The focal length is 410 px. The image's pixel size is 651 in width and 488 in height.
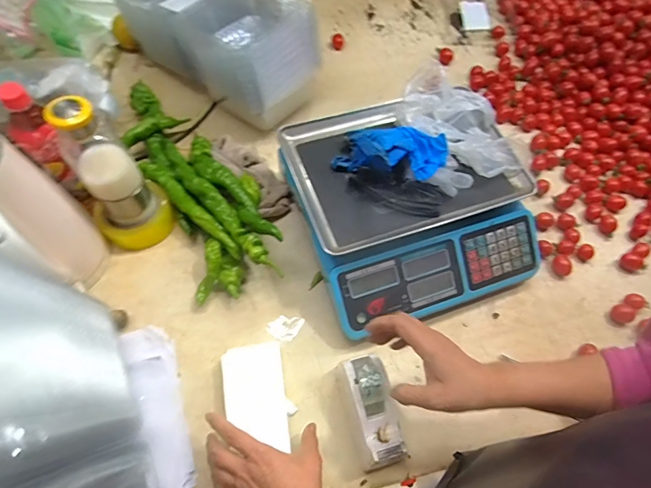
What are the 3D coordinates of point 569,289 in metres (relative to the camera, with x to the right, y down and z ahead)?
(0.401, 0.076, 0.645)

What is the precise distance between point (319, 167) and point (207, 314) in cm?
27.5

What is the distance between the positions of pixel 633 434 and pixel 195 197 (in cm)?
61.0

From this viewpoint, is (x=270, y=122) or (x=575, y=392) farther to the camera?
(x=270, y=122)

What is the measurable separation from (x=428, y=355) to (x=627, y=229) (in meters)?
0.539

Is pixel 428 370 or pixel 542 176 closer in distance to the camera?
pixel 428 370

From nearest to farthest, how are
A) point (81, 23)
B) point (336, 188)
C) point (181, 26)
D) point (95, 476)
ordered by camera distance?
point (95, 476) < point (336, 188) < point (181, 26) < point (81, 23)

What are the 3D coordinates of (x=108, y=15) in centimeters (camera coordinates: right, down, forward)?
(-44.3, -46.5, 93.1)

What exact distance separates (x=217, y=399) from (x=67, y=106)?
1.312 feet

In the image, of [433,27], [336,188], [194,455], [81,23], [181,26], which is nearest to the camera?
[194,455]

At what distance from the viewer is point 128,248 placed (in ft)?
2.185

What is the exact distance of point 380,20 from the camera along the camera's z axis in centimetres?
101.6

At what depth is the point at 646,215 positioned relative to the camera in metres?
0.703

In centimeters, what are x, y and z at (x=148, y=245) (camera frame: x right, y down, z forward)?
(-27.5, 0.6, 67.0)

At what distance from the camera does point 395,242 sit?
1.878 feet

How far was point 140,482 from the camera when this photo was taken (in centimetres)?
44.6

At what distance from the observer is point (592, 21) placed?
90.3cm

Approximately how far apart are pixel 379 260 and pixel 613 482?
1.263 feet

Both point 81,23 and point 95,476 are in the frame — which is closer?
point 95,476

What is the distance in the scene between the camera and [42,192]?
545mm

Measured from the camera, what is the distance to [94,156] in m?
0.565

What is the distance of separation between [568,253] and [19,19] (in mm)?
973

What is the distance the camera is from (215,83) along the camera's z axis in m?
0.768
